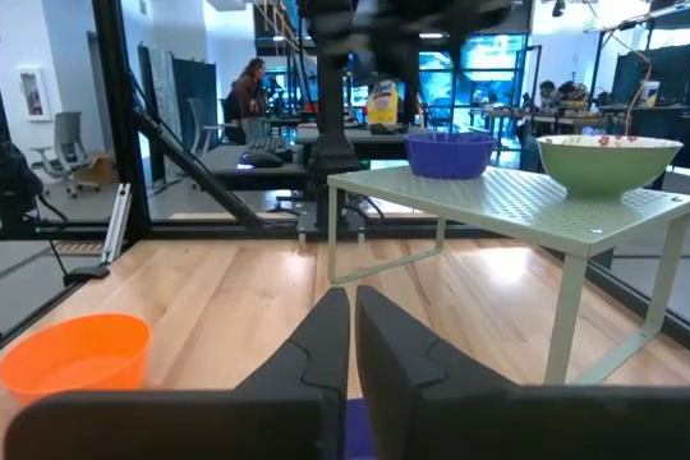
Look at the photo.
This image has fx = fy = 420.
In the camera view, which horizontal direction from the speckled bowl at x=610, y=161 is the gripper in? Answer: left
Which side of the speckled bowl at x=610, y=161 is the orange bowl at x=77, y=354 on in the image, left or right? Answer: left
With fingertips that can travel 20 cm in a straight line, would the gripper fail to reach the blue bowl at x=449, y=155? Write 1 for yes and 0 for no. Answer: 1
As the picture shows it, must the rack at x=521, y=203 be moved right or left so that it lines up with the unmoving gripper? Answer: left
